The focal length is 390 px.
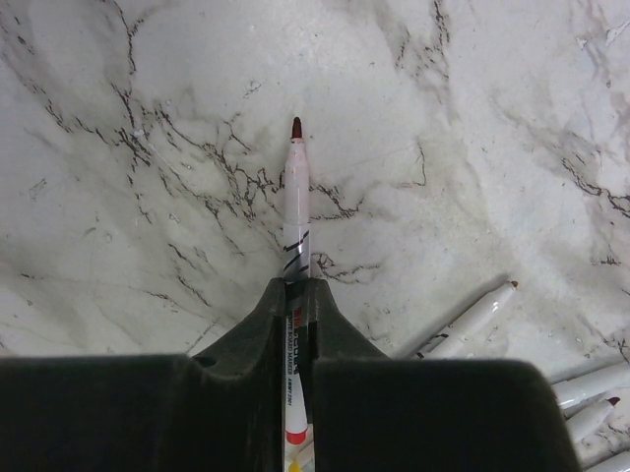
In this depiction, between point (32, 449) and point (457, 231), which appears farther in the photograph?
point (457, 231)

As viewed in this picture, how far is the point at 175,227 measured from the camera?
0.145 m

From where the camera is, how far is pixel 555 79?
5.12 inches

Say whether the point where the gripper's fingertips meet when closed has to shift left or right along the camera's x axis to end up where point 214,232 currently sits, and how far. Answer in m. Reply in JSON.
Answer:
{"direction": "left", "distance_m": 0.032}

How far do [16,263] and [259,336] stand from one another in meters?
0.120

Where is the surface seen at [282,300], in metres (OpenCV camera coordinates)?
(-0.010, 0.019, 0.117)

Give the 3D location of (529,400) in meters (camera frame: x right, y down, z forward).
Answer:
(0.018, 0.014, 0.032)

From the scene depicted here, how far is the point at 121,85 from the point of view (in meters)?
0.128

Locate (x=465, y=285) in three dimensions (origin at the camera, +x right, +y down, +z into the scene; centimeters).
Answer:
(5.9, 1.9, 15.4)

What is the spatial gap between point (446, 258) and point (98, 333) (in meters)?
0.144

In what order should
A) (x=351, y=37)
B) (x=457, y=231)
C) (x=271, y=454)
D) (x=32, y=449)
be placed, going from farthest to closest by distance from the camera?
(x=457, y=231) > (x=351, y=37) > (x=271, y=454) > (x=32, y=449)

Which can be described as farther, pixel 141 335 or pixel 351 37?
pixel 141 335

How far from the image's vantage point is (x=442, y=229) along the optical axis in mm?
147

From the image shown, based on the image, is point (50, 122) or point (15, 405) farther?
point (50, 122)

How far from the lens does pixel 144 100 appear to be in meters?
0.130

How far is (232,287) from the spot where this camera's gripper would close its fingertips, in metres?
0.027

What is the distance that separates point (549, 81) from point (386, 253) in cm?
8.1

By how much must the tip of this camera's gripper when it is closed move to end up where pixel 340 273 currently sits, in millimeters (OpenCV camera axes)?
(16, -4, 2)

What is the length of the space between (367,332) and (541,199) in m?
0.085

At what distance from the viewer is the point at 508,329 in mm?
161

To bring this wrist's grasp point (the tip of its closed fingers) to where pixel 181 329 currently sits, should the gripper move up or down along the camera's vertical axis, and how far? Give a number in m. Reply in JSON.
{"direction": "down", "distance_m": 0.019}

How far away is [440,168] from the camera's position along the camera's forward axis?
13.9 centimetres

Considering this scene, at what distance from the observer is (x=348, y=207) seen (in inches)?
5.64

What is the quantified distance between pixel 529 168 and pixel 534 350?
3.12 inches

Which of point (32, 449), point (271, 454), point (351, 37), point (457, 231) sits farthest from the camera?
point (457, 231)

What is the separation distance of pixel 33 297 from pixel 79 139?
0.068 meters

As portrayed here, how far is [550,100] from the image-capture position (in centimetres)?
13.2
